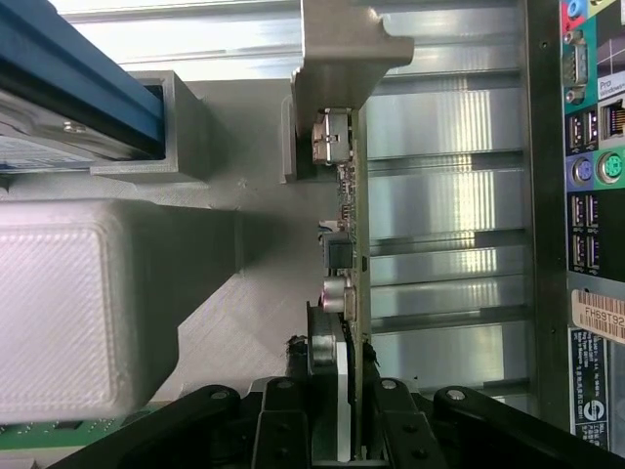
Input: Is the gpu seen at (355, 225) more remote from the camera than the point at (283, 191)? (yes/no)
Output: no
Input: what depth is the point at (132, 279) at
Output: 4.8 cm
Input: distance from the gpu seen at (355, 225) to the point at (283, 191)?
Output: 7.6 cm
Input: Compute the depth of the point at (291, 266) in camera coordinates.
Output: 18.9 cm
